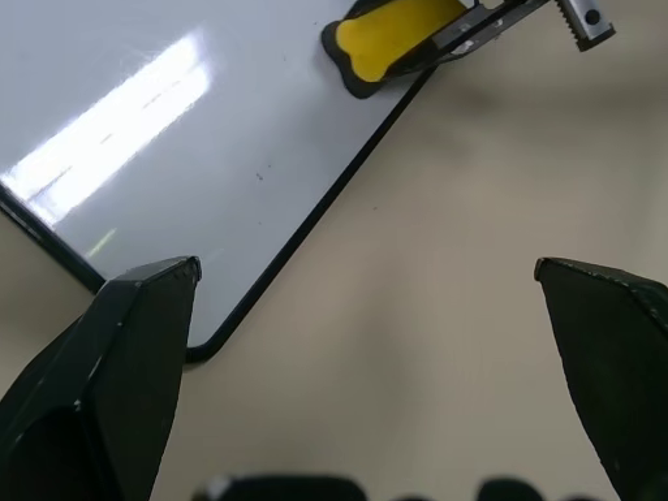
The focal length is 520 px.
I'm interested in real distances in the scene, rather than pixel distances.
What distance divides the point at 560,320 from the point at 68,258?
0.400ft

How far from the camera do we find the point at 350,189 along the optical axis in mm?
211

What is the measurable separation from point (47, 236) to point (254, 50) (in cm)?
9.9

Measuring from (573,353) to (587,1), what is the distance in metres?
0.146

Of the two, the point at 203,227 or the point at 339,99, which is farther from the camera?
the point at 339,99

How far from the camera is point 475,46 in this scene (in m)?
0.211

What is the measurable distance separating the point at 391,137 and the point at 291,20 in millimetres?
67

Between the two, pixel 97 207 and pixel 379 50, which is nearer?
pixel 97 207

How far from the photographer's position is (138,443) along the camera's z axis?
0.234ft

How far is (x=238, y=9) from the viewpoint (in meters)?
0.186

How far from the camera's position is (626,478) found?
0.076 m

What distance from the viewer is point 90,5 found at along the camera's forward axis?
15.2cm

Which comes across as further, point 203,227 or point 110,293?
point 203,227

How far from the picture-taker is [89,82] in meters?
0.148

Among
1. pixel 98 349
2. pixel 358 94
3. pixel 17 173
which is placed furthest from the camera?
pixel 358 94

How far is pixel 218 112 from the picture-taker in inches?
6.81

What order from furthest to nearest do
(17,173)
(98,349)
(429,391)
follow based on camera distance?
(429,391) > (17,173) > (98,349)

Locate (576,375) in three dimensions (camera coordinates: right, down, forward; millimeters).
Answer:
(42, 22, 91)

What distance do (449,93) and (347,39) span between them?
0.235 feet

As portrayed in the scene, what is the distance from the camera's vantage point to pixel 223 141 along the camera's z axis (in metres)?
0.172

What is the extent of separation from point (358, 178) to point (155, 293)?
0.144 meters

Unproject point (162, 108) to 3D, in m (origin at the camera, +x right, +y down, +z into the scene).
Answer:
(-0.055, -0.045, 0.161)

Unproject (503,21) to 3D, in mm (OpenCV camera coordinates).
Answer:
(68, -93, 203)
